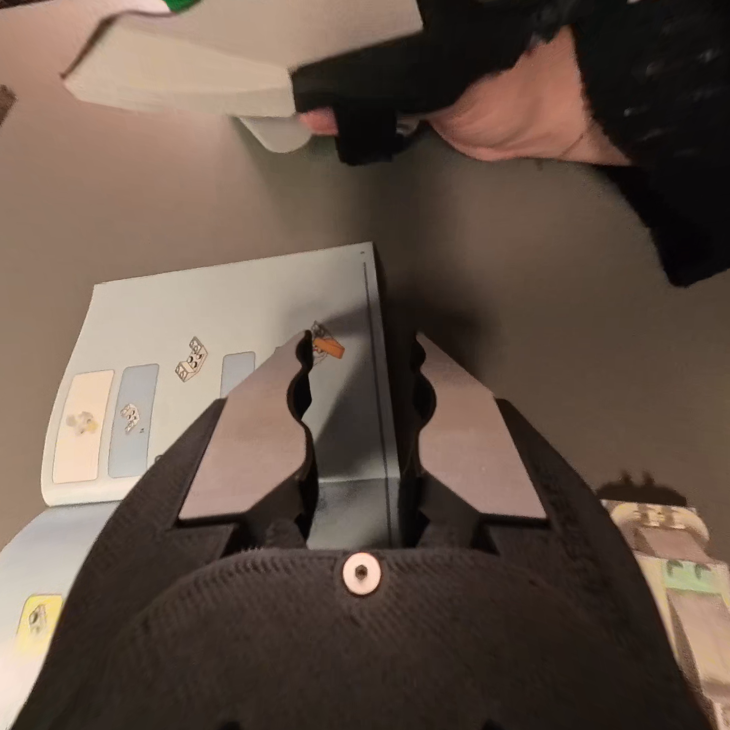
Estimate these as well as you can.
greater camera distance (the point at (x=246, y=546), the point at (x=686, y=529)) - the point at (x=686, y=529)
the point at (x=301, y=500) distance to camera - 0.071m
Distance (the point at (x=151, y=195), the point at (x=572, y=46)) - 0.249m
measured distance the point at (x=301, y=500) to the point at (x=686, y=529) - 0.141m
z offset the point at (x=151, y=195) from the point at (x=487, y=157) - 0.030m
distance camera to the point at (x=23, y=533) - 0.127m
the point at (x=572, y=46) z distance from camera - 0.132m
